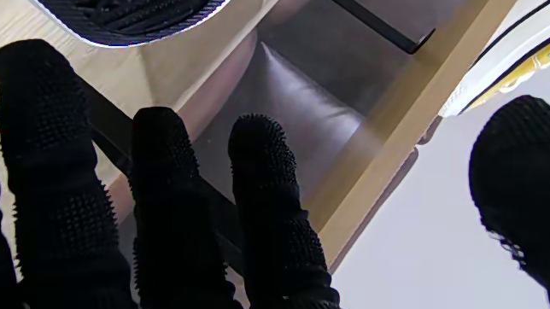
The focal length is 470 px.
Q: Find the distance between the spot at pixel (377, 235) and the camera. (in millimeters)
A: It's about 469 mm away.
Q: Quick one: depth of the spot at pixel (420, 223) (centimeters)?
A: It's 47.2 cm away.
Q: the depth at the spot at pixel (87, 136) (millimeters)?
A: Close to 80 mm.
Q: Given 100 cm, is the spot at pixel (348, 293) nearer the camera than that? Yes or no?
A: Yes
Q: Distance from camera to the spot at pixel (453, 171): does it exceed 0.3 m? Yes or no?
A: Yes
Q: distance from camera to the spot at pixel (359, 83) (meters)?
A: I'd say 0.510 m.
